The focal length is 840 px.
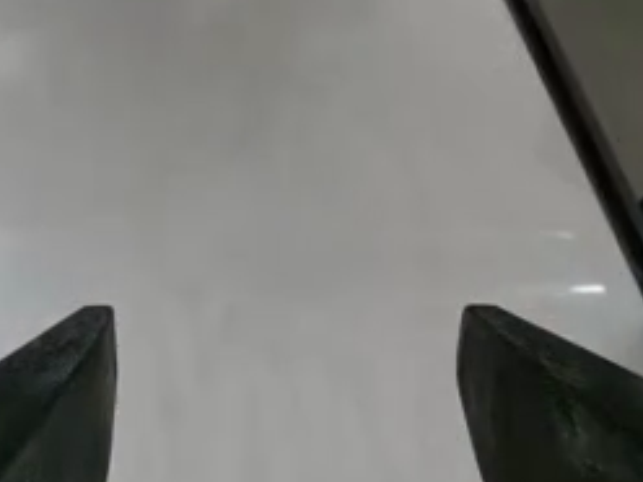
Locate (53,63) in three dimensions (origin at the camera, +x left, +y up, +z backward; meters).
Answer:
(0.082, 0.054, -0.248)

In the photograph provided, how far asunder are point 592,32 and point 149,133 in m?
1.718

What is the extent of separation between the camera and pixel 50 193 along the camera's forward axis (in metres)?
0.222

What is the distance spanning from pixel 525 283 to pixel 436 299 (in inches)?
1.11

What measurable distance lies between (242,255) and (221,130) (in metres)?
0.044

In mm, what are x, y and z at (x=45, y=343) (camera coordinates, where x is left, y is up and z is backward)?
(31, -11, -91)

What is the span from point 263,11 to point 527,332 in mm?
210

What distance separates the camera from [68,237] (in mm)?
216

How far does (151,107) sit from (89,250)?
0.055m

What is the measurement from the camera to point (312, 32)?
28.5 cm

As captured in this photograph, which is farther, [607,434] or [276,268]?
[276,268]

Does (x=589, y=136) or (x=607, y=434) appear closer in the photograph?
(x=607, y=434)

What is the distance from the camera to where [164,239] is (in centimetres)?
22.4

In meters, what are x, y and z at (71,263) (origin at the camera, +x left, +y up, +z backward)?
(0.065, -0.006, -0.212)

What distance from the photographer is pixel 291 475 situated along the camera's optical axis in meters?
0.198

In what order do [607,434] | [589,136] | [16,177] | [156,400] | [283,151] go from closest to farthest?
[607,434]
[156,400]
[16,177]
[283,151]
[589,136]

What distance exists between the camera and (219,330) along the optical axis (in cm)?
21.3

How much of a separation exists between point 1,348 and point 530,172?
16.8 centimetres

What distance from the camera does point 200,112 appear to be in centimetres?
25.2

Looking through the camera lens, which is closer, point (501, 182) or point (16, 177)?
point (16, 177)

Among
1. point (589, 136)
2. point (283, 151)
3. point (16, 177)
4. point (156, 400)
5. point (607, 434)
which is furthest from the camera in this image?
point (589, 136)

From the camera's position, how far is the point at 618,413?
0.258ft

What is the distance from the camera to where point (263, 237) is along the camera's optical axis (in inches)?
9.18
